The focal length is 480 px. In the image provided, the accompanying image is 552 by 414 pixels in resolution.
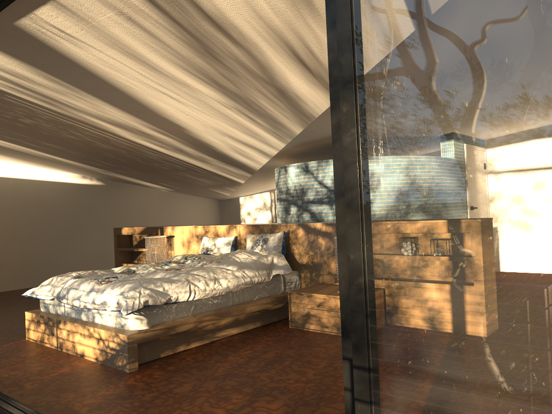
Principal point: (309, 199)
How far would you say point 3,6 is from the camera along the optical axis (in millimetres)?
2977

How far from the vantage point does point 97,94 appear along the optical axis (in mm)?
4524

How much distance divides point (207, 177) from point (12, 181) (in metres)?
3.22

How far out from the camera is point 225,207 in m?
11.5

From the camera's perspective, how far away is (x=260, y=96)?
14.3 ft

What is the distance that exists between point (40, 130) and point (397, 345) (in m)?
6.03

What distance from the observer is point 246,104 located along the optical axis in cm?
461

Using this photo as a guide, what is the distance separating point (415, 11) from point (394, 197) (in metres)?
0.47

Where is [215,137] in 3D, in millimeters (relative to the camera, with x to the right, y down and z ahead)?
(-1154, -764, 5855)

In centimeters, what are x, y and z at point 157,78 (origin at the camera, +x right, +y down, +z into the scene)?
(-129, -103, 405)

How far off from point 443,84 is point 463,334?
0.59m

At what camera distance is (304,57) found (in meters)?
3.51

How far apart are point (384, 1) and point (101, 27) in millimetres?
2620

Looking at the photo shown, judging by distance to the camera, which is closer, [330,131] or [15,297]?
[330,131]

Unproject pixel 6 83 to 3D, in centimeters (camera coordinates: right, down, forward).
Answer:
(-277, -106, 435)

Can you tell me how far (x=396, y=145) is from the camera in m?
1.22

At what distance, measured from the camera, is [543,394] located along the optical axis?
3.32 ft

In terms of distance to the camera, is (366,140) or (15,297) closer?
(366,140)

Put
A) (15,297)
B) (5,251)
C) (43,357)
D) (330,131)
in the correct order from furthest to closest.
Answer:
(5,251) > (15,297) > (330,131) > (43,357)

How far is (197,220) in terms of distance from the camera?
11.0 m

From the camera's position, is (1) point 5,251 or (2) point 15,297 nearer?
(2) point 15,297

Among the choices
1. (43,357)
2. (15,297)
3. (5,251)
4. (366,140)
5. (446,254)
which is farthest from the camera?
(5,251)

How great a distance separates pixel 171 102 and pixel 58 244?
17.5 feet
